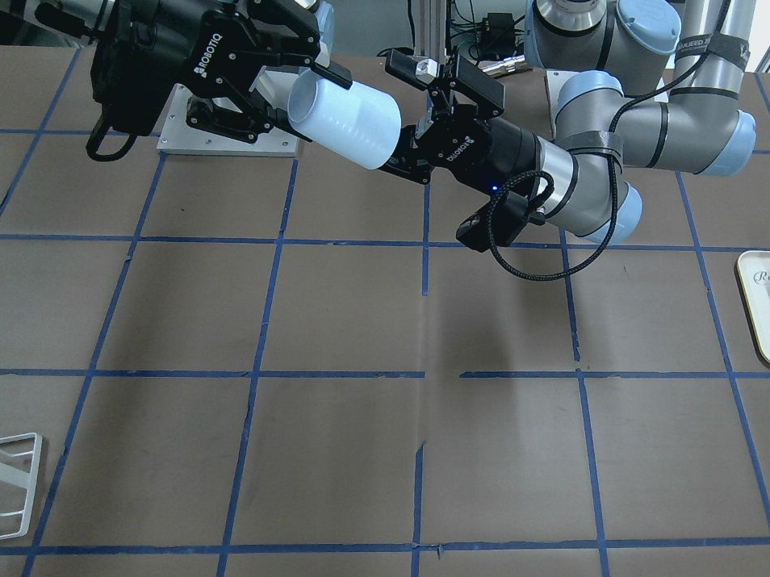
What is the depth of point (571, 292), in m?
0.934
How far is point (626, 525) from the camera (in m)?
0.756
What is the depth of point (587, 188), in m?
0.579
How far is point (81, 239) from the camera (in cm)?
94.1
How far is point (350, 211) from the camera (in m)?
0.995
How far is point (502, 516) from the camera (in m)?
0.756
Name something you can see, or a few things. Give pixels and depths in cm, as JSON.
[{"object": "white wire cup rack", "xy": [12, 462], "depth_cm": 75.5}]
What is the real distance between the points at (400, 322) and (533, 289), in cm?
22.7
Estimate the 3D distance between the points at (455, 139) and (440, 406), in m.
0.438
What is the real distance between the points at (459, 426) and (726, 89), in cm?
55.1
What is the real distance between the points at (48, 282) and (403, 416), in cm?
61.9
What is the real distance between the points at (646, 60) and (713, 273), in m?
0.382
